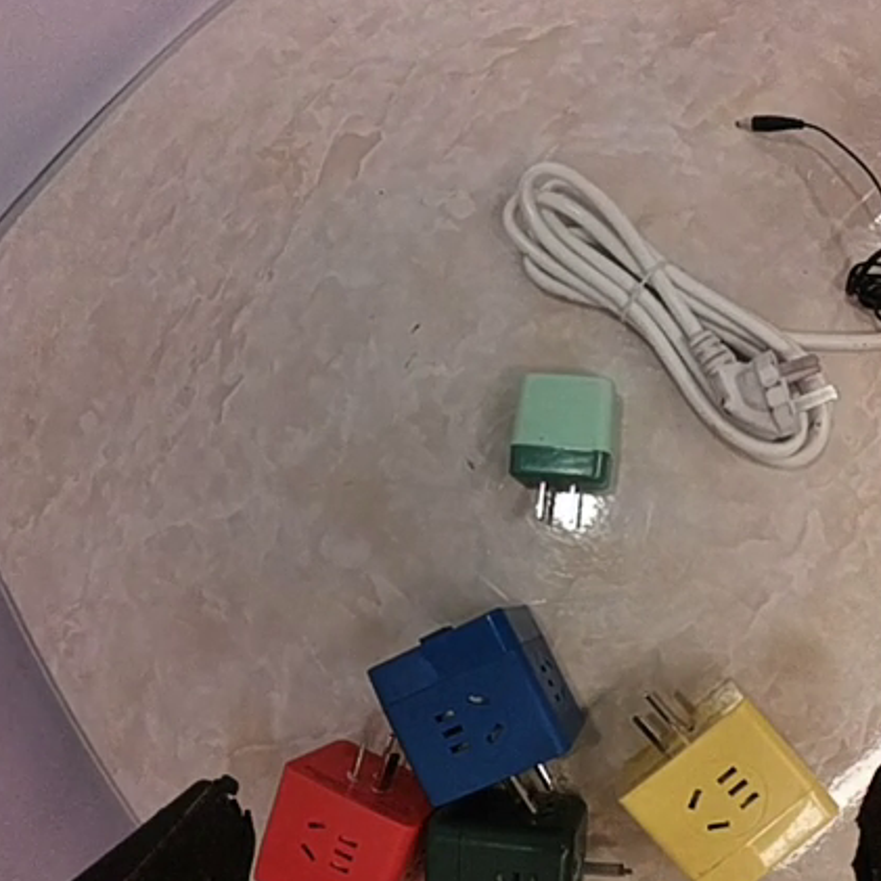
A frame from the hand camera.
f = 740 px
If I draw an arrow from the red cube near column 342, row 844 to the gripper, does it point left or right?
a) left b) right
b)
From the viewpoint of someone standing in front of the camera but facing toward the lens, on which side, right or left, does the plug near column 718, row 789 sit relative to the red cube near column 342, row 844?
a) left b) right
a)
